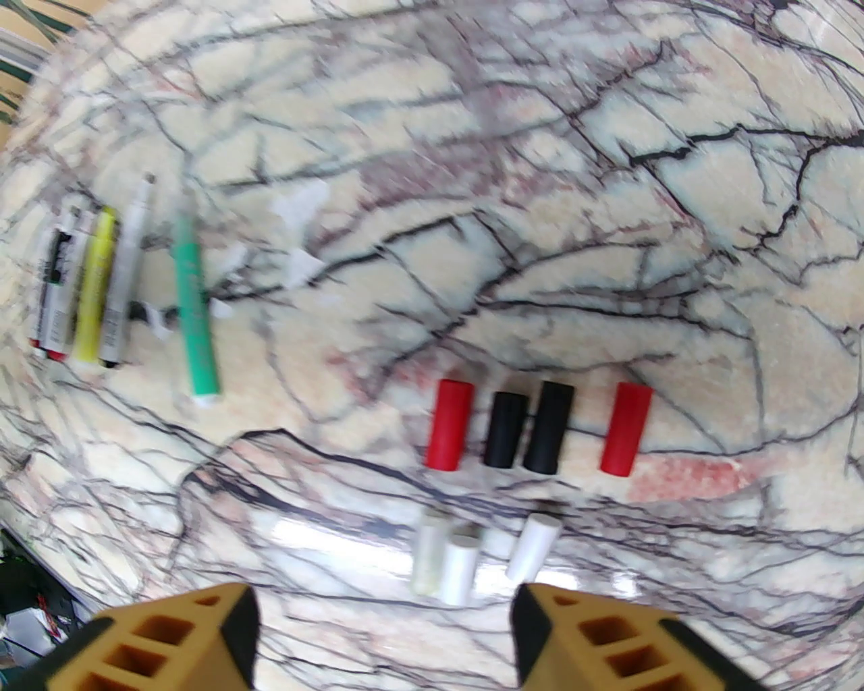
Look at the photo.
> If you read the image row by row starting at the top edge, which of the white cap located at (x=541, y=529) or the red cap located at (x=634, y=397) comes up first?
A: the white cap B: the red cap
B
> To slide the white cap located at (x=541, y=529) toward the green pen located at (x=187, y=255), which way do I push it, left or right, from the camera's view?
A: right B: left
B
> For the green pen located at (x=187, y=255) to be kept by the crop, which half of the frame should be trimmed off, left or right?
A: right B: left
A
> Which fits the blank to make this false, farther from or closer to: 'the green pen located at (x=187, y=255) is ___ the camera than the red cap located at (x=634, y=397)'?
A: farther from B: closer to
B
> Which vertical rule-of-thirds line is the red cap located at (x=634, y=397) nearer to: right or left?
A: left B: right
B
